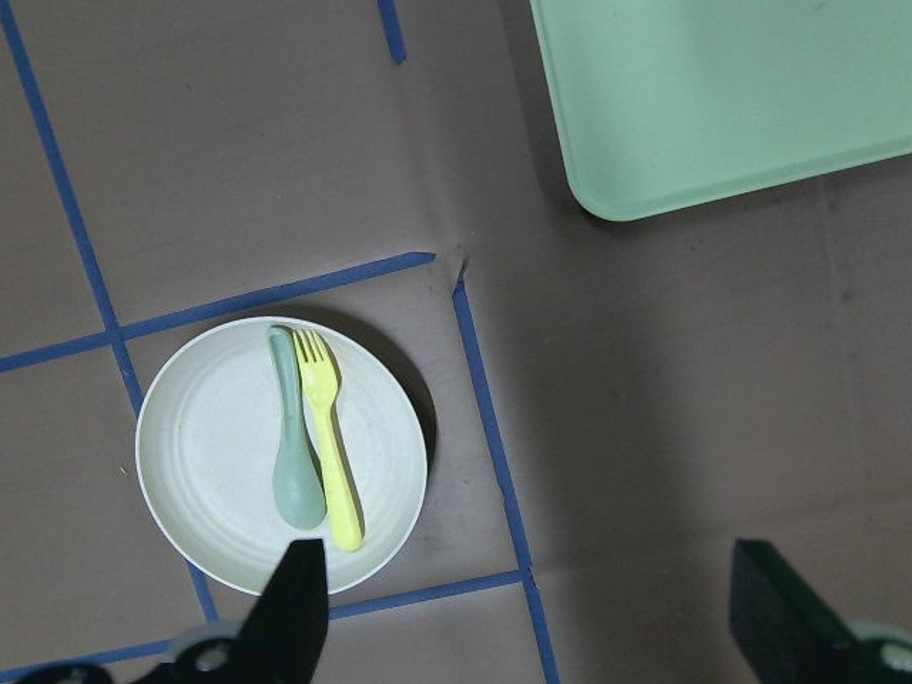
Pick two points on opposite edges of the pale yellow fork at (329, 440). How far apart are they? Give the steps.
Actual span ~ 15.9 cm
Edges: (310, 331), (350, 550)
Span in pixels = sqrt((350 - 310)**2 + (550 - 331)**2) = 223 px
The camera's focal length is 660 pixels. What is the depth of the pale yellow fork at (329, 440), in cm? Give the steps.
Depth = focal length * actual span / span in pixels = 660 * 15.9 / 223 = 47.1 cm
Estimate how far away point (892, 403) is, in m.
0.440
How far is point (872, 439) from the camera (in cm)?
44.5
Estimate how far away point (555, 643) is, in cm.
48.4
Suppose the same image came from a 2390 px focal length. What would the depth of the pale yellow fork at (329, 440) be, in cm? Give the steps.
Depth = focal length * actual span / span in pixels = 2390 * 15.9 / 223 = 170.4 cm
